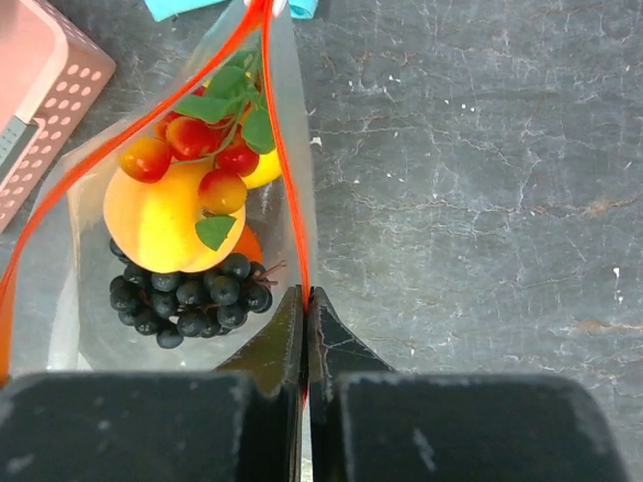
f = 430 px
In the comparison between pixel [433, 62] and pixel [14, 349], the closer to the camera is pixel [433, 62].
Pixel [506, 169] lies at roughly 34.3 cm from the camera.
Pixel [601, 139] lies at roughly 33.5 cm from the camera.
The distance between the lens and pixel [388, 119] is 34.0 cm.
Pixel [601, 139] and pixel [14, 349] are 54.3 cm apart.
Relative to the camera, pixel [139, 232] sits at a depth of 22.3 cm.
